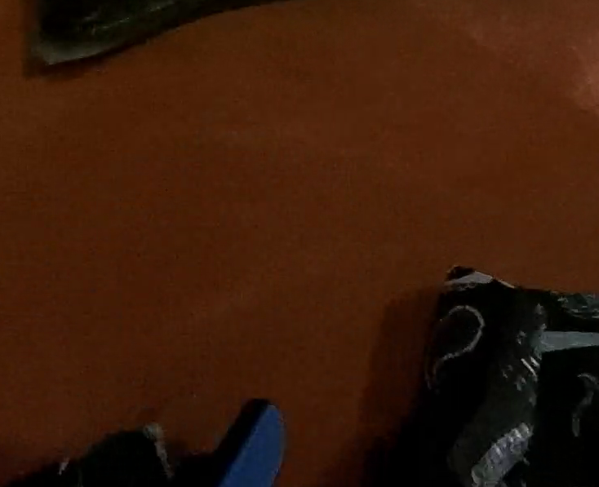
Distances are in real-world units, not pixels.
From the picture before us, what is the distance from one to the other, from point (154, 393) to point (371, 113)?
0.543 feet

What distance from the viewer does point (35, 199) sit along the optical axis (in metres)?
0.234

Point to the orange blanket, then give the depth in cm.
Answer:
(272,174), 23.2 cm

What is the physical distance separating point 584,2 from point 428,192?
21.9cm

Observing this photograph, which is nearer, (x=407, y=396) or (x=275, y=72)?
(x=407, y=396)

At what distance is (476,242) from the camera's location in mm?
214

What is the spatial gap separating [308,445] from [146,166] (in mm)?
149

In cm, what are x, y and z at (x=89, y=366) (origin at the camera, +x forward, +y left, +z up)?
(19.7, 9.2, -4.9)

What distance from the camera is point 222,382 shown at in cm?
19.2

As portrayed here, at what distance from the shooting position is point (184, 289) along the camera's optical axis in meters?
0.210

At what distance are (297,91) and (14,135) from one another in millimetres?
167

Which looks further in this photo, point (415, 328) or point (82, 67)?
point (82, 67)

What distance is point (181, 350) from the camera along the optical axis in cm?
19.9

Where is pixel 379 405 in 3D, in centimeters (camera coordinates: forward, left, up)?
(18.5, -2.9, -6.2)

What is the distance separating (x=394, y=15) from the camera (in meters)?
0.280

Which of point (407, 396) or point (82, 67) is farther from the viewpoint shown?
point (82, 67)

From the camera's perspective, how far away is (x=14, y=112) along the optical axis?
10.31 inches

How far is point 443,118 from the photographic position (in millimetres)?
245
